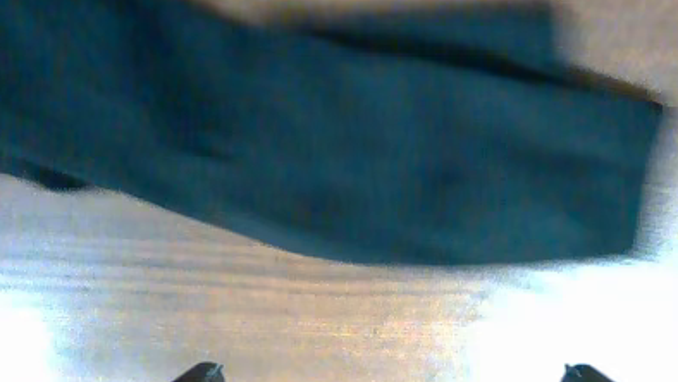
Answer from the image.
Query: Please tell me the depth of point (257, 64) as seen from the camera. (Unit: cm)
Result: approx. 32.2 cm
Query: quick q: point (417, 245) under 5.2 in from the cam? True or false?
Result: false
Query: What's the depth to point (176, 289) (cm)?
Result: approx. 36.4 cm
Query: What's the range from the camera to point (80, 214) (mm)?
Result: approx. 365 mm
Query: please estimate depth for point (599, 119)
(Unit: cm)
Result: approx. 29.2 cm
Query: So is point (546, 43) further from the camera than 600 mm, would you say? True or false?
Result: false
